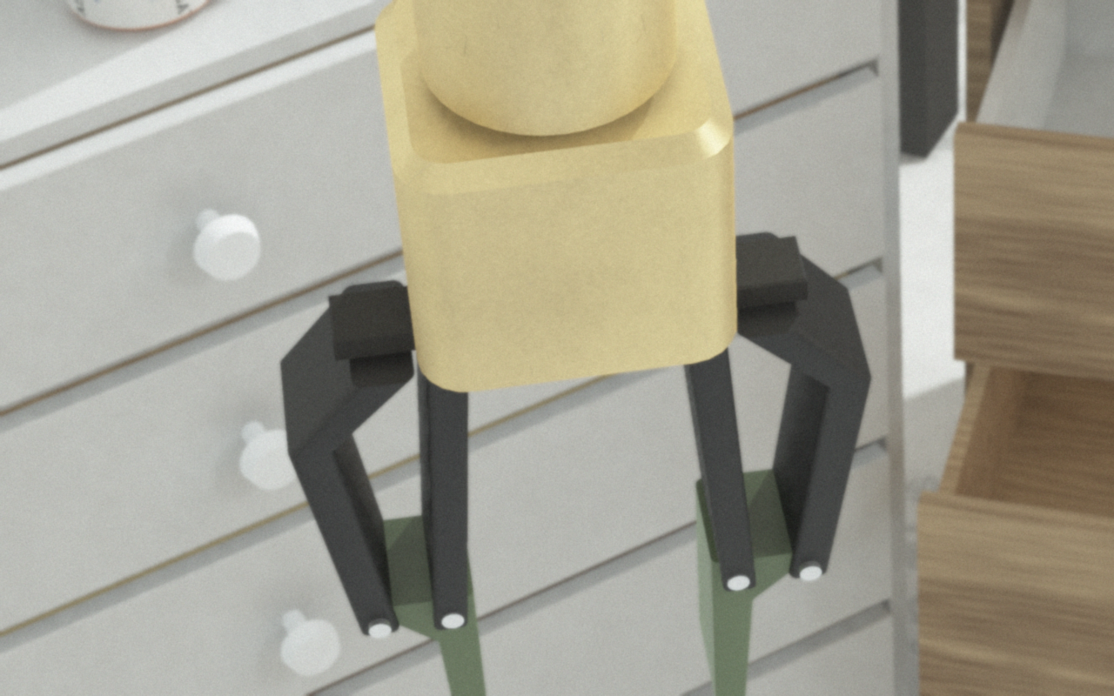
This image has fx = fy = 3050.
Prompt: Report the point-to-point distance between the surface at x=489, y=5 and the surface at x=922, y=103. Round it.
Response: ~162 centimeters

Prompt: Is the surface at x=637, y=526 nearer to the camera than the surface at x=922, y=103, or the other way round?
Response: The surface at x=637, y=526

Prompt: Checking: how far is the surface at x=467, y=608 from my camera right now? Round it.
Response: ~63 centimeters

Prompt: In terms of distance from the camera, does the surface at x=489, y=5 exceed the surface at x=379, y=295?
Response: No

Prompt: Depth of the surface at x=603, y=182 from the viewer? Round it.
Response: ~52 centimeters

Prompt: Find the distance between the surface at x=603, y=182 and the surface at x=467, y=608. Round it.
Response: ~14 centimeters

